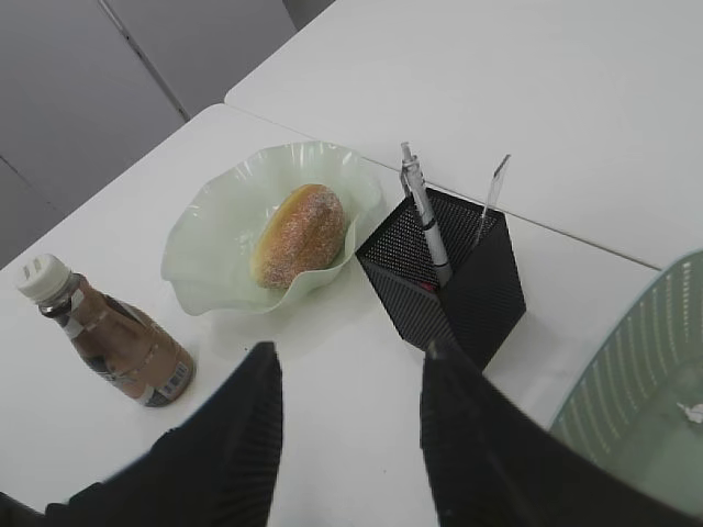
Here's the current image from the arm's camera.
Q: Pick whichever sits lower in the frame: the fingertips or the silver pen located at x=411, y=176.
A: the fingertips
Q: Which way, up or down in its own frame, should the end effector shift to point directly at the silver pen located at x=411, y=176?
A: down
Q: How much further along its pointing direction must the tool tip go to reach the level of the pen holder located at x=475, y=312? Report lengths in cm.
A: 19.7 cm
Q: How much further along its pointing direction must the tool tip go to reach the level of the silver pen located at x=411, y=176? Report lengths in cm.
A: 24.7 cm
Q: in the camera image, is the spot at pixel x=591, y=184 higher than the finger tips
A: yes
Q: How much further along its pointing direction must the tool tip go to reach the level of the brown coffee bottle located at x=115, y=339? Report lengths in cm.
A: 25.1 cm
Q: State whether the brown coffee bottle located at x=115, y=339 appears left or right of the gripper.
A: left
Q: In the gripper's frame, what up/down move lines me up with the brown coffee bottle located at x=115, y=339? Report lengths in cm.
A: down by 16.6 cm
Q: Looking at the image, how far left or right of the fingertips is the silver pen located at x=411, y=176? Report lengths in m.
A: right by 0.047 m
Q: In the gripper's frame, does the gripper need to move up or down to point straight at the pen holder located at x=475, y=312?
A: down
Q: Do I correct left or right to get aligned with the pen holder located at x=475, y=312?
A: right
